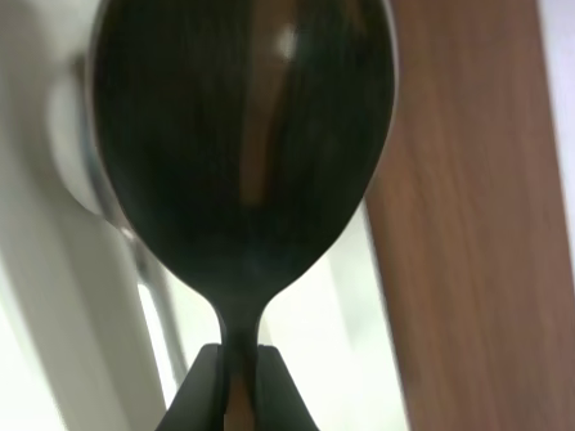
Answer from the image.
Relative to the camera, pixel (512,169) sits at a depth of 26.7 centimetres.
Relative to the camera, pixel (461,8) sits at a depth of 24.0 centimetres.
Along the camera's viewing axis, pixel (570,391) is 31.2 centimetres out.
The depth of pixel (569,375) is 31.0 centimetres.
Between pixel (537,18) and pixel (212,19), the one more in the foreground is pixel (212,19).
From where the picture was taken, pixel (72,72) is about 13.6 centimetres away.
